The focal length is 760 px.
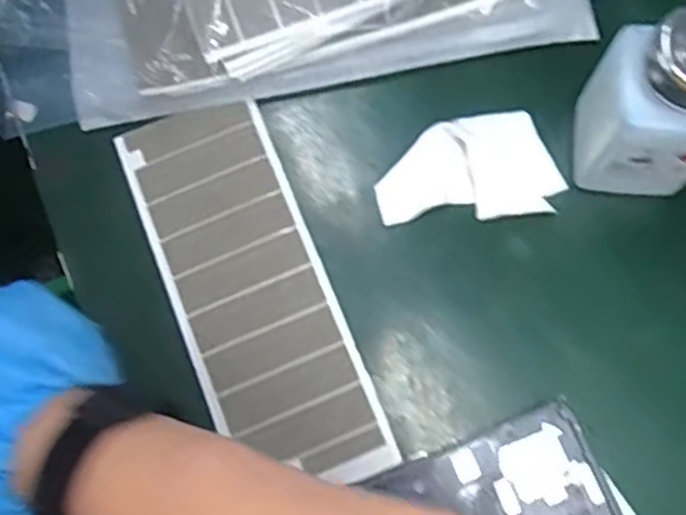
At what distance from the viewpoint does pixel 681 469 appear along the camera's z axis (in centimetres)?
36.4

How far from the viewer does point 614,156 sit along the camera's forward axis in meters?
0.356

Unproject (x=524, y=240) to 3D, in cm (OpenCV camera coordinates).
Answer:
(9.4, -0.9, 39.3)

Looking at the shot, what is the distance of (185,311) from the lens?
0.391 metres

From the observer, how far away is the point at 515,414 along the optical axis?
0.374 meters

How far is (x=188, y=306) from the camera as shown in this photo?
392mm

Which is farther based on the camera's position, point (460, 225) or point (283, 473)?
point (460, 225)

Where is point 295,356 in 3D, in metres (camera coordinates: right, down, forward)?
(-0.024, 0.050, 0.385)

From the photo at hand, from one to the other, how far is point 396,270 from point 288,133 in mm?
96

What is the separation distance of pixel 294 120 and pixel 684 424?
252mm

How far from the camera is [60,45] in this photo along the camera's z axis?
1.363 ft

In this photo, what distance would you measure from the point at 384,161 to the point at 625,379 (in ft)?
0.541

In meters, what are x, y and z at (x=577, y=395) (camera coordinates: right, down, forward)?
(0.116, 0.068, 0.375)

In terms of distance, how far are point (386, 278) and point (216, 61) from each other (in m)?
0.143

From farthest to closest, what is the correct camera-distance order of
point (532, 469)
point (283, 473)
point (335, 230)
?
point (335, 230), point (532, 469), point (283, 473)

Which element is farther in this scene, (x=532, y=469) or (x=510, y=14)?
(x=510, y=14)

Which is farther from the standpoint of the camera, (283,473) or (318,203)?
(318,203)

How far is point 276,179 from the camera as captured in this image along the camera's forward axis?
0.403 metres

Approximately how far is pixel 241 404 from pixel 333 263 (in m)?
0.085

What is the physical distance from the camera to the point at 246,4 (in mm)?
395

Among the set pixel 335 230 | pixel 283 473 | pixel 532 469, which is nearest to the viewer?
pixel 283 473

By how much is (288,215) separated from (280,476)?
0.163 m

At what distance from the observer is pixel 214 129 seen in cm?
41.2
